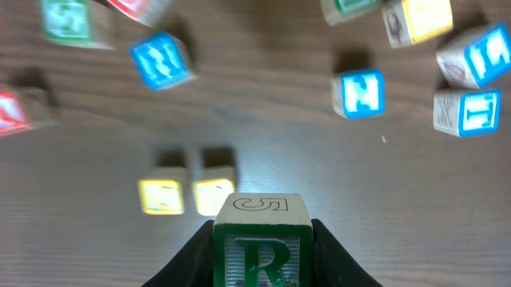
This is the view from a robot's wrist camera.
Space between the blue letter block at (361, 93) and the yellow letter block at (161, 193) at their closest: 134 mm
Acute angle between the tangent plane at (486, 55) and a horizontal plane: 0°
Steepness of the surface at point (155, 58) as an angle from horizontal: 0°
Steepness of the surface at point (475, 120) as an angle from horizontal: 1°
